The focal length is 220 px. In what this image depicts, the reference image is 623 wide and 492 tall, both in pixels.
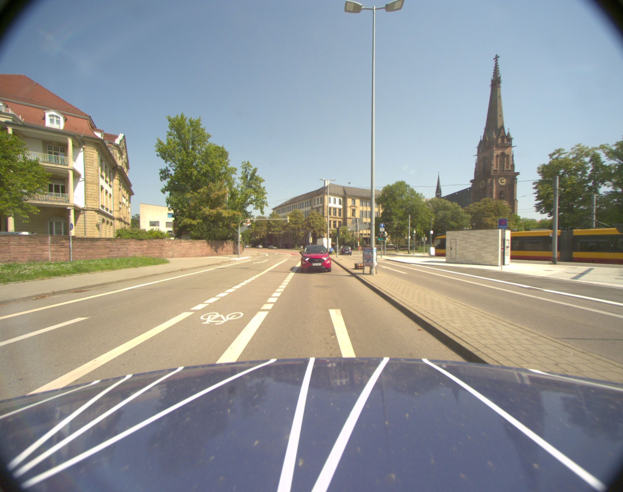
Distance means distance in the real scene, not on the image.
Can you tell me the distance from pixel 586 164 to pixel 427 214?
28.5 meters

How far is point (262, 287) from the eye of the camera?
8.91 m

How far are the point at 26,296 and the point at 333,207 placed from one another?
73709 mm

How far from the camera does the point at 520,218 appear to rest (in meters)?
78.9

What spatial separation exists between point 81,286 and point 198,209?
25.1 metres

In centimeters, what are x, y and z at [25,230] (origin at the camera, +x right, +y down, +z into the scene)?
(-3366, -216, 2567)

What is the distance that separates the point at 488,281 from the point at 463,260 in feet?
30.7

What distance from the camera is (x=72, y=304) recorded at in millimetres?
6800

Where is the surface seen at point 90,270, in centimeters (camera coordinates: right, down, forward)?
(-1208, 117, 1189)

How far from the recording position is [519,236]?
24.0 meters

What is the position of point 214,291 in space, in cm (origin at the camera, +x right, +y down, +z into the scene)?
(-375, 164, 830)

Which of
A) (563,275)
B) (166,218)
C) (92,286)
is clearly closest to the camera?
(92,286)

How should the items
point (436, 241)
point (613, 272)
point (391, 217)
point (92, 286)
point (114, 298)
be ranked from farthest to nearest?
point (391, 217), point (436, 241), point (613, 272), point (92, 286), point (114, 298)

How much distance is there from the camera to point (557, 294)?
24.6 ft

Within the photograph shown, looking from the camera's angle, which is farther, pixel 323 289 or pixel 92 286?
pixel 92 286

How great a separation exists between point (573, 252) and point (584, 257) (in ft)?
2.56

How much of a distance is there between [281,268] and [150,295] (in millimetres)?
9194

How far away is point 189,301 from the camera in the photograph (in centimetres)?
685

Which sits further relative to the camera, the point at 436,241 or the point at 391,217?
the point at 391,217

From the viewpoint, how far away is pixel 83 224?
28.3 metres

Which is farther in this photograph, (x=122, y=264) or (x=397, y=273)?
(x=122, y=264)

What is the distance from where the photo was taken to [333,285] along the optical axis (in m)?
8.77

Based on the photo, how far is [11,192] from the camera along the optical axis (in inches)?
723
